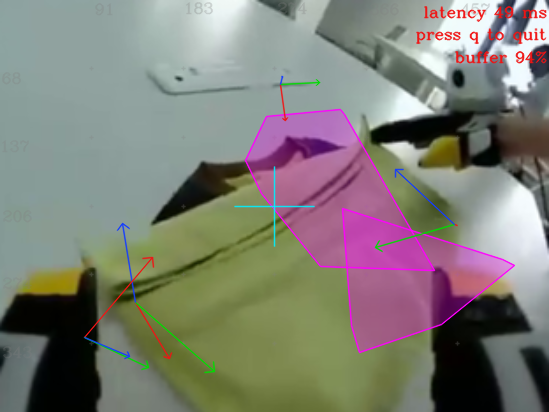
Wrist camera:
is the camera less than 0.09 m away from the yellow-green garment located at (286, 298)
No.

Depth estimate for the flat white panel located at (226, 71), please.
Around 0.404 m.

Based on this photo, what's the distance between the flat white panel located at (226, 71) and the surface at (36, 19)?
Around 0.294 m.

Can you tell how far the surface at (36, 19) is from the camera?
Around 0.293 m.

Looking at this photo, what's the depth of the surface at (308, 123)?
Around 0.393 m.

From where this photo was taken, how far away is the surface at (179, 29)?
Around 0.458 m.

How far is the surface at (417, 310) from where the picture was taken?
Around 0.226 m.

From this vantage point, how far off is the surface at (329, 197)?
Around 0.282 m.

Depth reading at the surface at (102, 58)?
Around 0.301 m.

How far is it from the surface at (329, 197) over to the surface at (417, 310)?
Around 0.126 m.

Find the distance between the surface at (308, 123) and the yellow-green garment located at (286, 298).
Around 0.259 m.

